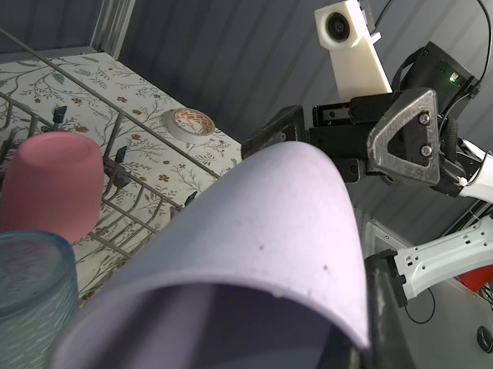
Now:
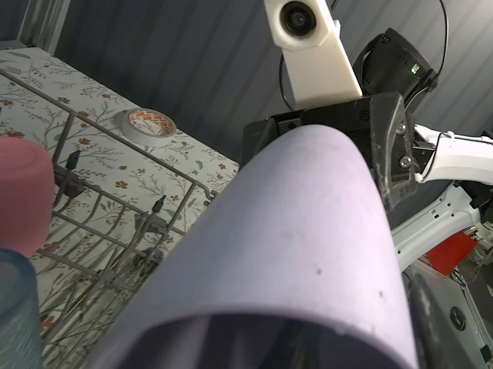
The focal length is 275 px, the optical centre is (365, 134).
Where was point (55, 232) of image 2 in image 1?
[105, 217]
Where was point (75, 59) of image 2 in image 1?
[134, 62]
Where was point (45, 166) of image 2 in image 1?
[96, 159]
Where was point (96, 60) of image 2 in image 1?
[151, 64]
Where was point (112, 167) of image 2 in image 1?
[157, 162]
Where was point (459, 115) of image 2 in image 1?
out of view
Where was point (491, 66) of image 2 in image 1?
out of view
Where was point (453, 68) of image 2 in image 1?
[489, 74]
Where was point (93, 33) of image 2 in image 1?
[149, 39]
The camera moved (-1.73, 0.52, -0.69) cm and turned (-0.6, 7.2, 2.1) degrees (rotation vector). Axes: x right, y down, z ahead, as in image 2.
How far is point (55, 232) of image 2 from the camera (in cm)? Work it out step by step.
In image 1: (105, 217)
Lens distortion: small, but non-square pixels can throw off triangulation
Depth by eye ≈ 35.5 cm
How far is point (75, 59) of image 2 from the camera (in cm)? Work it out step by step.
In image 1: (134, 62)
Lens distortion: small
With the camera's turn undone = (134, 62) rotated by (0.6, -7.2, -2.1) degrees = (64, 60)
Parallax in x = 64 - 75 = -11 px
Pixels from centre = 64 - 365 = -301 px
Depth = (focal length * move right - pixels from centre * move ahead) / parallax = (275 * (-1.73) - (-301) * (-0.69)) / (-11) = (-475.75 - 207.69) / (-11) = -683.44 / (-11) = 62.1 cm
